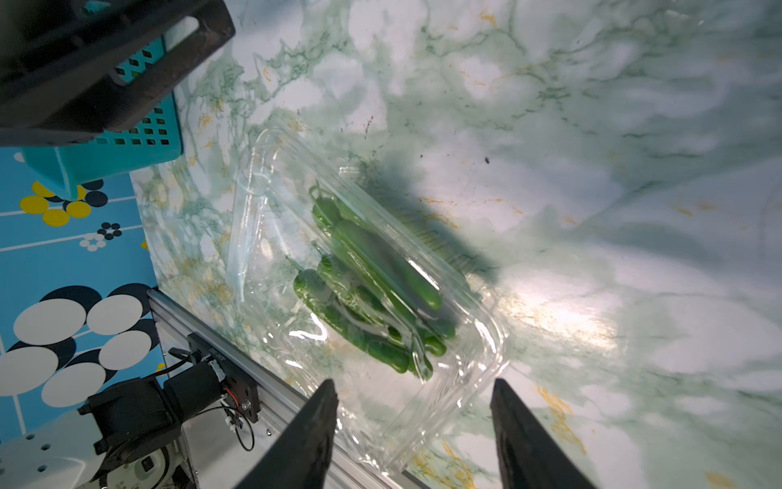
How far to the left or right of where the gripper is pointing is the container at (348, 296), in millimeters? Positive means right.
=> -35
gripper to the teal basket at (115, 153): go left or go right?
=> left
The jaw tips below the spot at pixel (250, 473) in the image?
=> no
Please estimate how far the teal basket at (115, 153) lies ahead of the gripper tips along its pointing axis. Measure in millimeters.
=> 222
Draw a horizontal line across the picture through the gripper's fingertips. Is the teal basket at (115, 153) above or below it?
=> above
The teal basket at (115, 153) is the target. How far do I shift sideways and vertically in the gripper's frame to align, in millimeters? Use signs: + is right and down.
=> (-299, -37)
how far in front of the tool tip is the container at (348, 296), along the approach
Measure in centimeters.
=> 7.6
